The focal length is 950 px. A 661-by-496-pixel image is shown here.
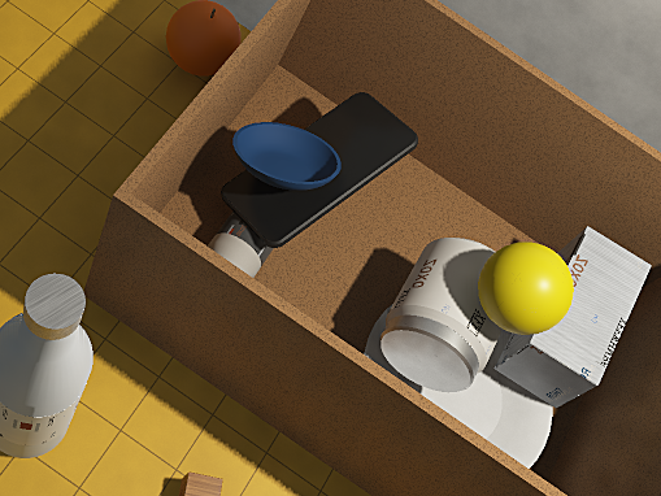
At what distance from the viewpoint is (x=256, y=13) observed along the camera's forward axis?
4.190 ft

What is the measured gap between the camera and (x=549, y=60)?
1.102m

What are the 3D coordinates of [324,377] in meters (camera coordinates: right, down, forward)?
(-0.005, 0.084, 0.621)

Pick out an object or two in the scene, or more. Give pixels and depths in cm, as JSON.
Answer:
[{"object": "ball", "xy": [525, 288], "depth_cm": 66.1}, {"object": "phone", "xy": [360, 157], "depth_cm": 75.8}, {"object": "box", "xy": [586, 326], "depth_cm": 74.6}]

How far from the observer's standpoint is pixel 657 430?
2.224ft

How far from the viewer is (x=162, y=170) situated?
2.097 feet

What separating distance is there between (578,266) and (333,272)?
19.8 centimetres

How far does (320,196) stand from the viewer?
742mm

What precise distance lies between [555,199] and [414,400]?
0.313m

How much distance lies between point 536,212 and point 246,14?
60.2 centimetres

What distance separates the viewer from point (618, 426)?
736mm

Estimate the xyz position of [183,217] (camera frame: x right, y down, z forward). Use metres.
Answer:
(-0.121, -0.025, 0.773)

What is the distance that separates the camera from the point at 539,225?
866 millimetres

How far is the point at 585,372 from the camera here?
2.397 ft
